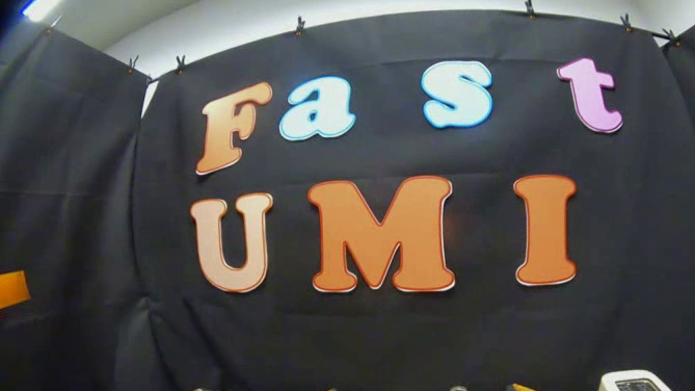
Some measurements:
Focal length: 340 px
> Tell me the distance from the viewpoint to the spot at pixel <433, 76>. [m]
0.810 metres
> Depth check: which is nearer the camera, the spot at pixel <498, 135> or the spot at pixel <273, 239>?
the spot at pixel <498, 135>
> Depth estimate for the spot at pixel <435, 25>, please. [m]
0.840 metres
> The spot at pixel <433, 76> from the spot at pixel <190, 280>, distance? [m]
0.946 metres
